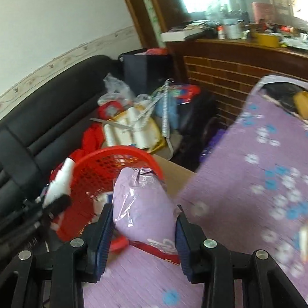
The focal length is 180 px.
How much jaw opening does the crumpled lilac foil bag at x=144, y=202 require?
About 4.0 cm
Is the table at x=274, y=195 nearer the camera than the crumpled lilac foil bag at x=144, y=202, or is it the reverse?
The crumpled lilac foil bag
